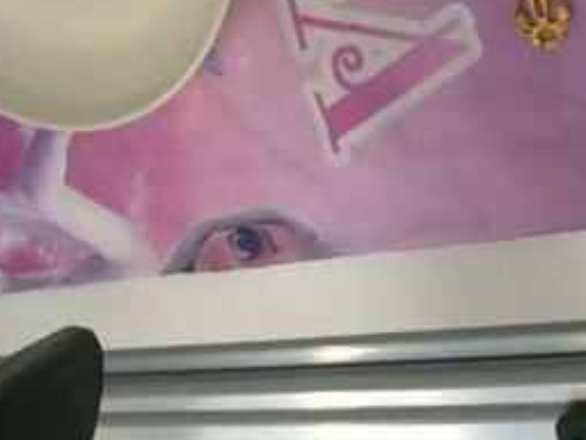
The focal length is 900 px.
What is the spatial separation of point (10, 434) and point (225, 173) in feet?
0.97

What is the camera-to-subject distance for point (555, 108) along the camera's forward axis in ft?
1.08

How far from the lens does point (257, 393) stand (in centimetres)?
46.0

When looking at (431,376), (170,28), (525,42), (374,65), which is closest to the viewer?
(525,42)

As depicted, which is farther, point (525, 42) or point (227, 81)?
point (227, 81)

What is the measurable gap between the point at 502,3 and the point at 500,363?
0.531 feet

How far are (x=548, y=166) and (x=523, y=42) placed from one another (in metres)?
0.05

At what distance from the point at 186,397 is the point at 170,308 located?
0.183ft

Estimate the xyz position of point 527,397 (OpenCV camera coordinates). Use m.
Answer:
(0.105, 0.079, 0.391)

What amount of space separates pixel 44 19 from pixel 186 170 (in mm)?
92

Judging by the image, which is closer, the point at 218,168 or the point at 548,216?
the point at 548,216

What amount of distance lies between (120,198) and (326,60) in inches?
5.29

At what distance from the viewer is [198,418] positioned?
48.9 centimetres

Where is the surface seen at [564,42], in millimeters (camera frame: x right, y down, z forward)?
(99, -65, 317)

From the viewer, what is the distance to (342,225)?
1.280ft

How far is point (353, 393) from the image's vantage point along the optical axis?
0.43 meters

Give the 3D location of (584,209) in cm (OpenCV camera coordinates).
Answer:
(11.3, -0.4, 33.7)

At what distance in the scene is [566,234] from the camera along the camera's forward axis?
1.143ft

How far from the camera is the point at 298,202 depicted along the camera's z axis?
396mm

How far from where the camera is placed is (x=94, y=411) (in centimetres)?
15.2

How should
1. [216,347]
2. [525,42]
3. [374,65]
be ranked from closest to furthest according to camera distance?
1. [525,42]
2. [374,65]
3. [216,347]

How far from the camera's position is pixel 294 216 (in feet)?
1.31

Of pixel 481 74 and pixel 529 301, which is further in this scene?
pixel 529 301
